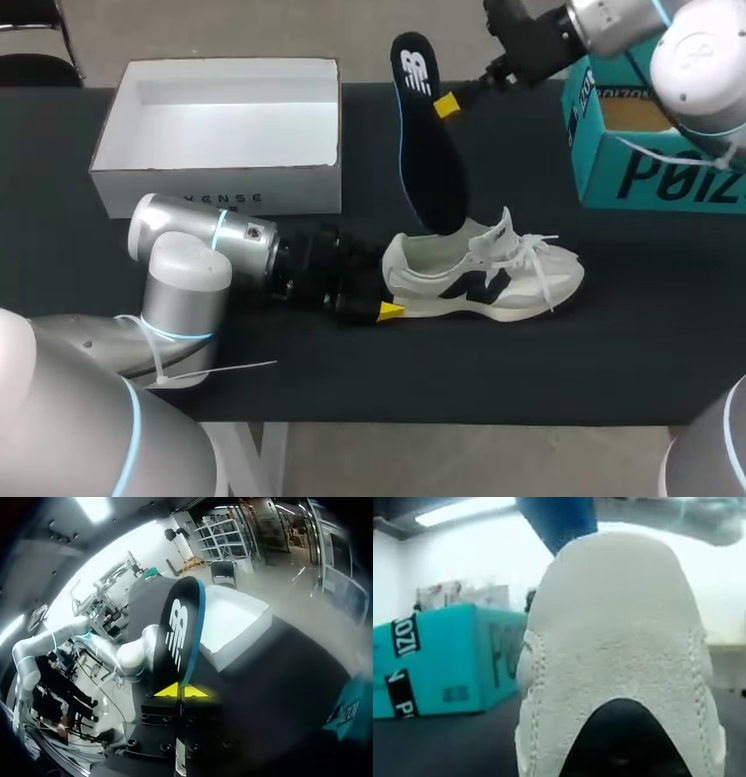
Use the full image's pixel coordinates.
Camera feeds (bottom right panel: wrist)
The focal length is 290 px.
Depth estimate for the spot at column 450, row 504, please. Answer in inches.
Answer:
113.2 in
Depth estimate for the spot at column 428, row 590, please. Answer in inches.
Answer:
134.4 in
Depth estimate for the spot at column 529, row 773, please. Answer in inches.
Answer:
3.5 in
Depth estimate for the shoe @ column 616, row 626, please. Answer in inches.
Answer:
3.8 in
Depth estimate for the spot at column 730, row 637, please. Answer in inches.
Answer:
110.4 in
